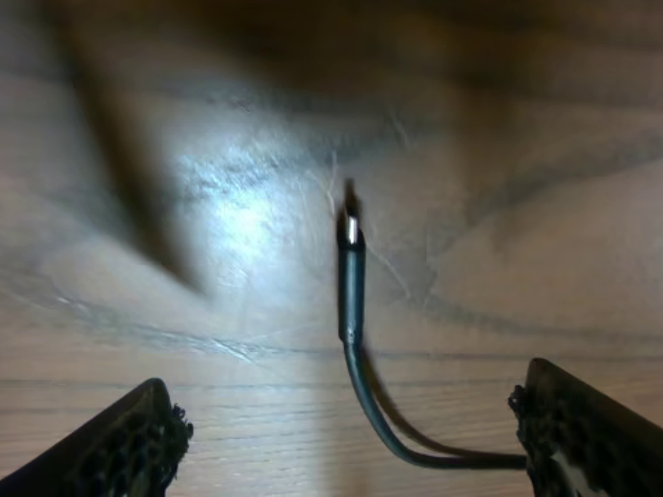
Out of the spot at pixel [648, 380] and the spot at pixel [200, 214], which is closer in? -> The spot at pixel [200, 214].
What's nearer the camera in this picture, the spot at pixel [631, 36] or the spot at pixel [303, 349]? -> The spot at pixel [631, 36].
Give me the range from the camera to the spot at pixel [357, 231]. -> Around 11.1 centimeters.
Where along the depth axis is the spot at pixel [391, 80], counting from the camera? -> Around 9.1 centimeters.
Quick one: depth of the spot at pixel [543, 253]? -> Around 12.6 centimeters.
